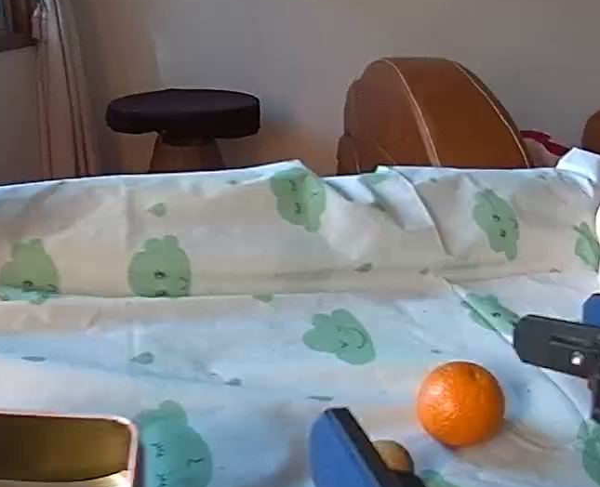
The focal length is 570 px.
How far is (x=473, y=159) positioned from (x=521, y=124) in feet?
4.72

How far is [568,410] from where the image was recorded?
11.49 inches

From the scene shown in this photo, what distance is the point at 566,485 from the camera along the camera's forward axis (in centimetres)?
24.3

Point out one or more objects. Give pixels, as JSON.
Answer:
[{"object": "small brown fruit", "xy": [392, 454]}]

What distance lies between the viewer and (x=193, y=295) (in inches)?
15.25

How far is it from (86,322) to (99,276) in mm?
44

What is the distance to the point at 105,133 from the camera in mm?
2335

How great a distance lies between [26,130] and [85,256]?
6.399ft

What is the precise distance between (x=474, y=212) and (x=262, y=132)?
7.047 ft

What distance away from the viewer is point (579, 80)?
2.43 m

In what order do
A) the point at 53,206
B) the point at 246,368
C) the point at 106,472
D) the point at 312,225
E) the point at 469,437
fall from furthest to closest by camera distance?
1. the point at 312,225
2. the point at 53,206
3. the point at 246,368
4. the point at 469,437
5. the point at 106,472

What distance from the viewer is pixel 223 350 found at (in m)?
0.33

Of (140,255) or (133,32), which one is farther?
(133,32)

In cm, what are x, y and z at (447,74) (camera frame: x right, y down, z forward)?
(42.2, -44.6, 147.0)

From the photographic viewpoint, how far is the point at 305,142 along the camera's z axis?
2563mm

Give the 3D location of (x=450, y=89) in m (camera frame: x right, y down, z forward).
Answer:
(0.412, -0.392, 1.422)

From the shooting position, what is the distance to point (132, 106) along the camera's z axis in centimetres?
201.0

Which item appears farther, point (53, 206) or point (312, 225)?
point (312, 225)
